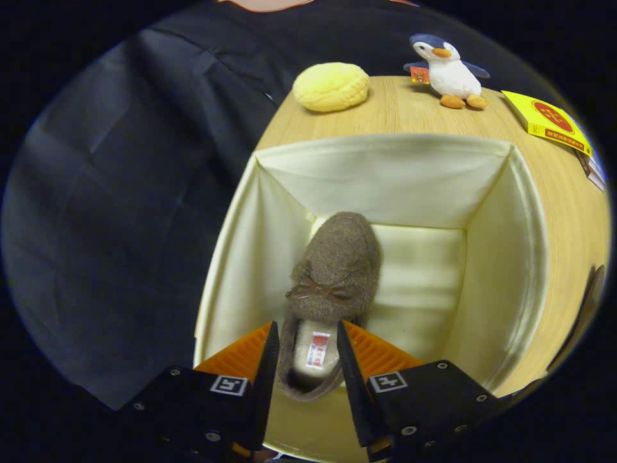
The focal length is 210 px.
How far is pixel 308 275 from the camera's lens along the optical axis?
0.694 feet

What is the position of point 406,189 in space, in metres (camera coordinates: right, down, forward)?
(0.095, -0.048, 0.186)

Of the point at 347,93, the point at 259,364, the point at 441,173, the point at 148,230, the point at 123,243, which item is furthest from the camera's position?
the point at 148,230

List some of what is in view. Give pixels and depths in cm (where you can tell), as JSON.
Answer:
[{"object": "navy-and-white penguin toy", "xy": [450, 67]}, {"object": "fuzzy grey-brown felt slipper", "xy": [337, 271], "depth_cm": 20.3}, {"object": "open cream-white fabric storage box", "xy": [504, 271]}, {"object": "yellow flat box", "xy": [549, 120]}, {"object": "light oak-grain wooden desk", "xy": [400, 112], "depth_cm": 33.5}, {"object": "pale yellow ribbed bun-shaped plush", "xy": [331, 87], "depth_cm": 31.1}]

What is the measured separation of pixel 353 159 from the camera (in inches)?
6.63

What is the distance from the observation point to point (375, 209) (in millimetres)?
233

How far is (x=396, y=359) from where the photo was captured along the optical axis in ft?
0.272

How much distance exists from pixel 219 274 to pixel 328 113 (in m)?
0.442

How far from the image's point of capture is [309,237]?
279 millimetres

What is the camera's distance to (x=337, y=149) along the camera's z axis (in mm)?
162

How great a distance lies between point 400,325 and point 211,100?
0.931 meters

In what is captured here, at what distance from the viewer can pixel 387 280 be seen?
0.239 metres

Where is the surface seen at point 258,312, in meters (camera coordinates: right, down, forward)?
(-0.050, 0.092, 0.192)

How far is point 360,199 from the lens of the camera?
22.3 centimetres

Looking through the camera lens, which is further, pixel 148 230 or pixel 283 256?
pixel 148 230

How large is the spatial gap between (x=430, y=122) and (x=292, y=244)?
36.5cm

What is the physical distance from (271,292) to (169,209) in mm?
561
